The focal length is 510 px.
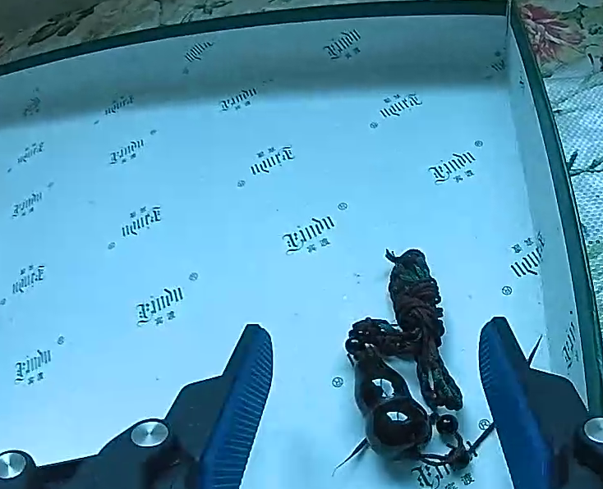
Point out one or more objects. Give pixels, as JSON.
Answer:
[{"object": "braided cord", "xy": [417, 307]}]

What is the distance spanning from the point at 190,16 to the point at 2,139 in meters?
0.15

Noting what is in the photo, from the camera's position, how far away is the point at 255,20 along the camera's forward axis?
21.7cm

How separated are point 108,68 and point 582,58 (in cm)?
26.0

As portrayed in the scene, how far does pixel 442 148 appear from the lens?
0.19 meters

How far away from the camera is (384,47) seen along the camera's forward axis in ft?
0.70

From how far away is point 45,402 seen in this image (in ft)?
0.53

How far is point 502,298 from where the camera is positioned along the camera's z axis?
0.485ft

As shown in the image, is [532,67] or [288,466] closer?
[288,466]

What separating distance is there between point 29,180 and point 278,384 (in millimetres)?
178

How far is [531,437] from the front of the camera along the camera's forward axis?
0.233ft

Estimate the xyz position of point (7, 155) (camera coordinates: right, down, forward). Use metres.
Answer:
(-0.176, -0.048, 0.259)

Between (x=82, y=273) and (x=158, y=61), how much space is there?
11.7 centimetres

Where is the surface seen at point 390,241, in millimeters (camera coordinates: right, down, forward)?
(30, -1, 169)

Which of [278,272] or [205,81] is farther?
[205,81]

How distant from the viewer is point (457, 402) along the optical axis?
0.408 feet

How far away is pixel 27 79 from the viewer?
264 millimetres

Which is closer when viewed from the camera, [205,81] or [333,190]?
[333,190]
